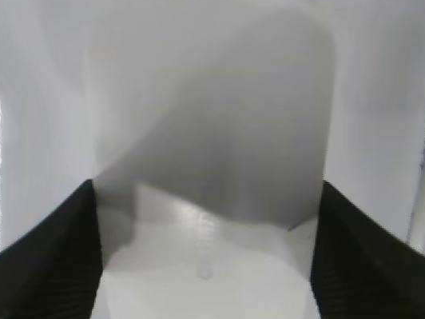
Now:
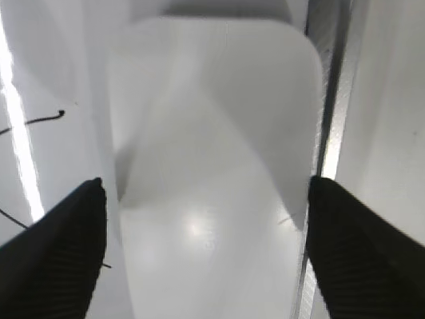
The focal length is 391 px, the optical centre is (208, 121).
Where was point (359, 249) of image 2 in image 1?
on the gripper
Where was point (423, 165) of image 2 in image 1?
out of view
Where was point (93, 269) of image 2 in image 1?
on the gripper
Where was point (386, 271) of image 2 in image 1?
on the gripper
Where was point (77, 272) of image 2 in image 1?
on the gripper
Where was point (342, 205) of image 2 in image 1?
on the gripper
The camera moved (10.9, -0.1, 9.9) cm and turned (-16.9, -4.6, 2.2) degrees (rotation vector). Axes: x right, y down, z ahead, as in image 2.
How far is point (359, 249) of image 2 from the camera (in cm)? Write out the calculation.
Same point in image 1: it moves with the camera, so can't triangulate
Depth ≈ 8.4 cm
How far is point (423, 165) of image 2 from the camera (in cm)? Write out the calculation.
Same point in image 1: out of view, so can't triangulate
Depth ≈ 16.0 cm
